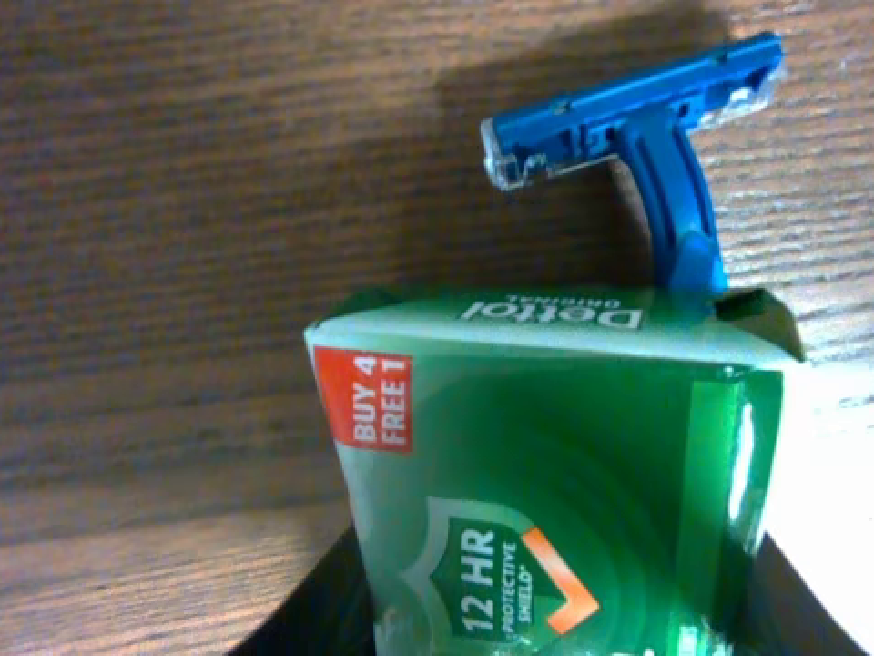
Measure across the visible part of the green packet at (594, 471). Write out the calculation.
True size: about 4.4 cm
Edge pixels: (345, 471), (769, 471)
Size in pixels = 769 - 345 = 424 px
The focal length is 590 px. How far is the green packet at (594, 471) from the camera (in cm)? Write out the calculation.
Distance = focal length * true size / size in pixels = 590 * 4.4 / 424 = 6.1 cm
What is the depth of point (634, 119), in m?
0.081
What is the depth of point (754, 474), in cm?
5.8
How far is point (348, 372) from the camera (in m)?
0.060
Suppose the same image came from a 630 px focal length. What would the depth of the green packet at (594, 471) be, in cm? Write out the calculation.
Distance = focal length * true size / size in pixels = 630 * 4.4 / 424 = 6.5 cm
